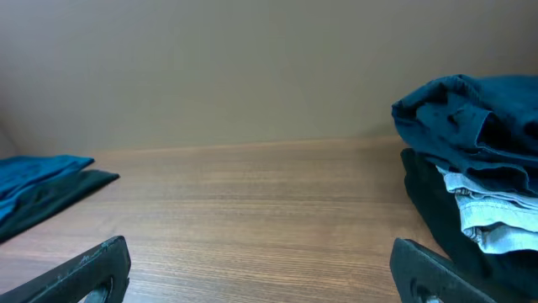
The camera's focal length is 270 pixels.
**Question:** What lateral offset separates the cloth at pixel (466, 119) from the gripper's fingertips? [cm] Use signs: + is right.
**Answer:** +21.4

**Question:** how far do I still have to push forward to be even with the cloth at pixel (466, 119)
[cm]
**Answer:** 20.9

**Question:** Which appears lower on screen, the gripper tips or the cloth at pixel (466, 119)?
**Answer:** the gripper tips

